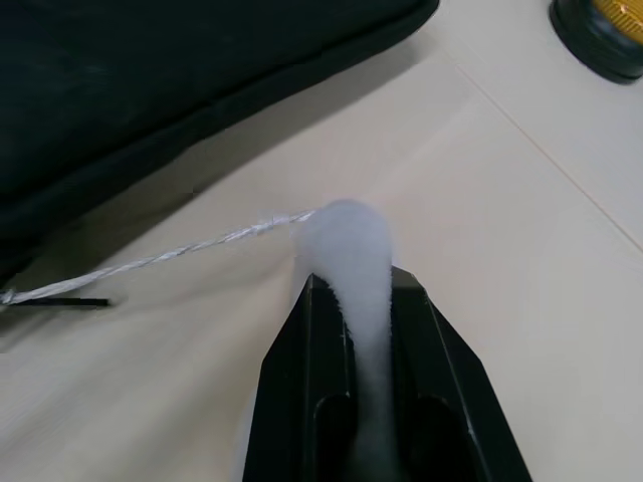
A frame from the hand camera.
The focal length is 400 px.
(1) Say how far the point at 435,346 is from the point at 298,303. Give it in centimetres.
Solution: I get 3 centimetres.
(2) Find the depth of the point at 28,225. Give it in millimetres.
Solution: 87 millimetres, roughly.
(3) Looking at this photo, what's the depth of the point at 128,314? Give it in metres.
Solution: It's roughly 0.11 metres from the lens.
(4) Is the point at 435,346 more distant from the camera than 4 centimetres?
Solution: yes
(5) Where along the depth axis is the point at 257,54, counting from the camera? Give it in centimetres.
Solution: Around 11 centimetres.
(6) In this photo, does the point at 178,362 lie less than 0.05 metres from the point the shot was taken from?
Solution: no
